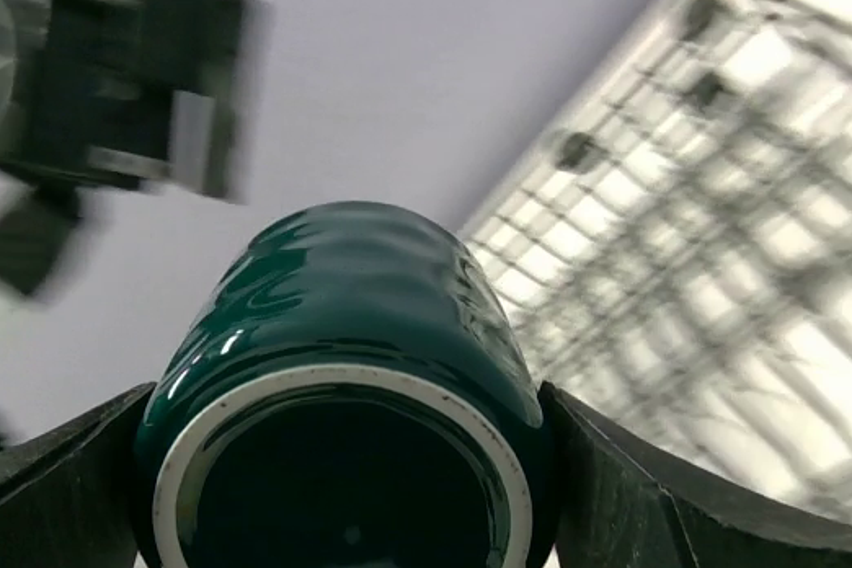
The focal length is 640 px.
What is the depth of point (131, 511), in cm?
11.8
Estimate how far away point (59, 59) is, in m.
0.275
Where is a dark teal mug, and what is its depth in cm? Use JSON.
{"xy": [346, 452], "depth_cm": 10.8}
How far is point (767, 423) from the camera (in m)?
0.363
